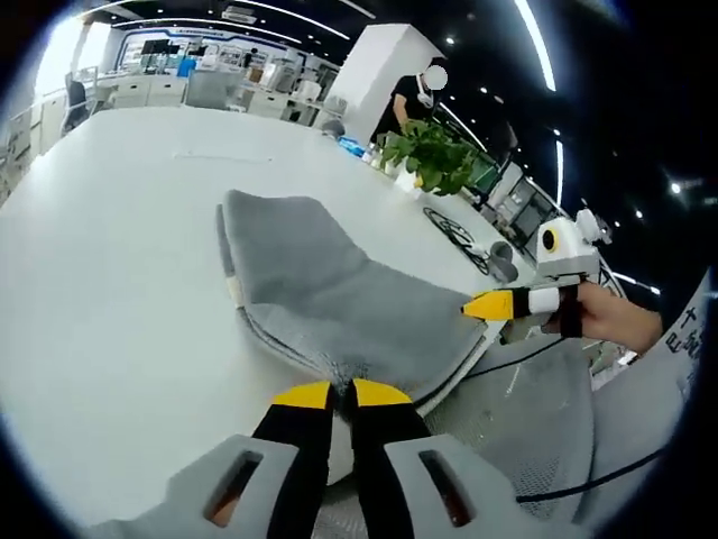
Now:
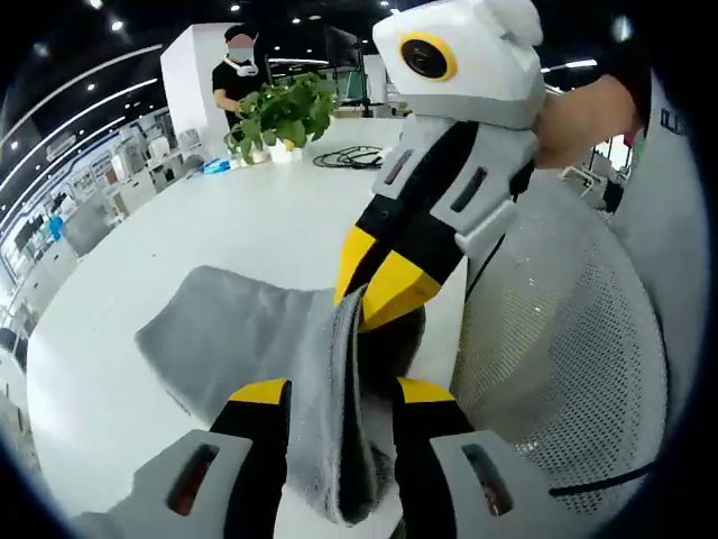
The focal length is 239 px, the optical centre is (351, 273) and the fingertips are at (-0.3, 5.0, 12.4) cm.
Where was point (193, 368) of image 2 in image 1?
[265, 253]
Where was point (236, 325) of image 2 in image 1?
[321, 256]
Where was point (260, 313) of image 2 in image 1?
[344, 264]
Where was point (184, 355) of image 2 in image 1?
[263, 238]
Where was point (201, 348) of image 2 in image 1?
[281, 246]
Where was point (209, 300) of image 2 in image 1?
[312, 224]
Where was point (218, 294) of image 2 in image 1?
[320, 227]
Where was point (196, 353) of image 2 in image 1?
[275, 245]
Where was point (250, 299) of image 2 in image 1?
[343, 250]
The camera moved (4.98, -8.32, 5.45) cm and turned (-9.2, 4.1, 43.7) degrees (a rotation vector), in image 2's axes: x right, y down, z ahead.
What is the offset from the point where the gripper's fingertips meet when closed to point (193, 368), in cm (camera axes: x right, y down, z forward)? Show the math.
In image 1: (265, 253)
Lens distortion: too large to triangulate
Depth by eye ≈ 20.1 cm
Right of the camera ≈ -17.0 cm
Down from the camera ≈ 10.2 cm
From the fingertips = (right, down, depth) - fingertips = (-17.0, 10.2, 20.1) - (-0.3, 5.0, 12.4) = (-16.7, 5.2, 7.7) cm
Between the fingers? no
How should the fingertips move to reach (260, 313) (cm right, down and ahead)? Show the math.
In image 1: (344, 264)
Lens distortion: small
With the camera's turn undone = (344, 264) rotated by (9.2, -4.1, -43.7) degrees = (310, 242)
Parallax in y = 242 - 313 = -71 px
Pixels from centre = 242 - 273 = -31 px
Depth = (focal length · move down - pixels from centre · move ahead) / parallax = (239 · (-8.32) - (-31) · 5.45) / (-71) = (-1988.48 - (-168.95)) / (-71) = -1819.53 / (-71) = 25.6 cm
Right of the camera ≈ -10.3 cm
Down from the camera ≈ 4.6 cm
From the fingertips = (right, down, depth) - fingertips = (-10.3, 4.6, 25.6) - (-0.3, 5.0, 12.4) = (-10.0, -0.4, 13.2) cm
Between the fingers? no
